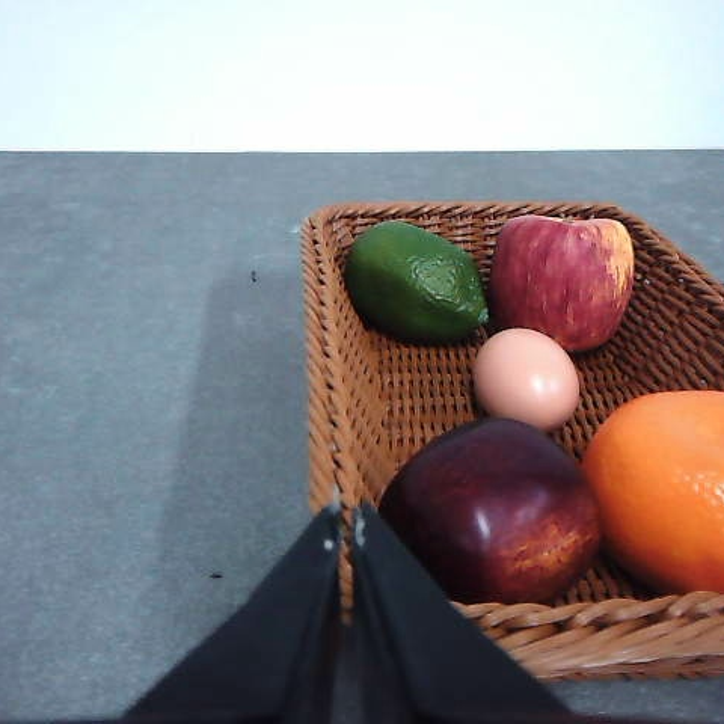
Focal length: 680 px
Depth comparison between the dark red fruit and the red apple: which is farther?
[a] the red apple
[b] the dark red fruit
a
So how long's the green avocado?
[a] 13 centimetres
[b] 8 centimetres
b
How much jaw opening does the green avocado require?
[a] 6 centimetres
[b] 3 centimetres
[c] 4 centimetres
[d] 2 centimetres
a
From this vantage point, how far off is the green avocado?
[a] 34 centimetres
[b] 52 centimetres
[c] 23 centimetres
a
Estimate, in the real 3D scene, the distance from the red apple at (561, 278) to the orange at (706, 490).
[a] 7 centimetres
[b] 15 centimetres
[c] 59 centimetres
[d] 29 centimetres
b
